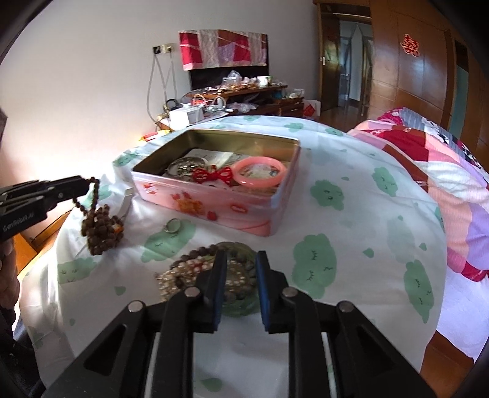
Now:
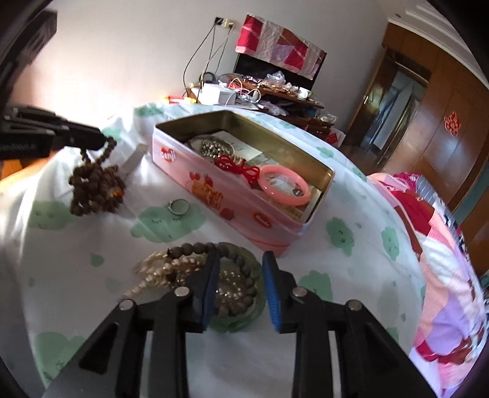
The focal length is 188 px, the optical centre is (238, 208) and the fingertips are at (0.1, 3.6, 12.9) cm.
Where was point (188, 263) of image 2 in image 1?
[192, 263]
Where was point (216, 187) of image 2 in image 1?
[195, 198]
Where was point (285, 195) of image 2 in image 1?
[263, 180]
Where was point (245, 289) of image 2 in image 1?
[247, 272]
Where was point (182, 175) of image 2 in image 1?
[167, 200]
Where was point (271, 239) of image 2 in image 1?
[253, 222]
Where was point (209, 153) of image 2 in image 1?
[186, 172]
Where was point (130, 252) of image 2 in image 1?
[144, 275]
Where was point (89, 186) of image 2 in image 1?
[99, 230]
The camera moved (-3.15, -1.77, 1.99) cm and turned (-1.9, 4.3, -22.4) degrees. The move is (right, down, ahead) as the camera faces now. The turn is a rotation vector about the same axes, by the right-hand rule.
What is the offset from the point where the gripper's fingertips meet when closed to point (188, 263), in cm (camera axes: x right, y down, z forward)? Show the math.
Match in image 1: (192, 263)
Lens distortion: small
Corrected for the turn = (192, 263) rotated by (1.9, -4.3, 22.4) degrees = (161, 233)
Parallax in y = 233 − 263 = -30 px
Pixels from centre = 233 − 208 = 25 px
Depth = (focal length × move down − pixels from centre × move ahead) / parallax = (188 × (-1.77) − 25 × 1.99) / (-30) = (-332.76 − 49.75) / (-30) = -382.51 / (-30) = 12.8 cm
Right of the camera ≈ -3.6 cm
Down from the camera ≈ 3.9 cm
Offset = (right, down, depth) − fingertips = (-3.6, 3.9, 12.8) − (0.1, 3.6, 12.9) = (-3.7, 0.3, -0.1) cm
Between the fingers? maybe
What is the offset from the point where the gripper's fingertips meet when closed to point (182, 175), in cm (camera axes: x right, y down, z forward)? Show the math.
Match in image 1: (167, 200)
Lens distortion: small
Corrected for the turn = (167, 200) rotated by (1.9, -4.3, 22.4) degrees = (160, 163)
Parallax in x = 160 − 182 = -22 px
Pixels from centre = 160 − 238 = -78 px
Depth = (focal length × move right − pixels from centre × move ahead) / parallax = (188 × (-3.15) − (-78) × 1.99) / (-22) = (-592.2 − (-155.22)) / (-22) = -436.98 / (-22) = 19.9 cm
Right of the camera ≈ -6.2 cm
Down from the camera ≈ -3.6 cm
Offset = (right, down, depth) − fingertips = (-6.2, -3.6, 19.9) − (0.1, 3.6, 12.9) = (-6.3, -7.2, 7.0) cm
Between the fingers? no
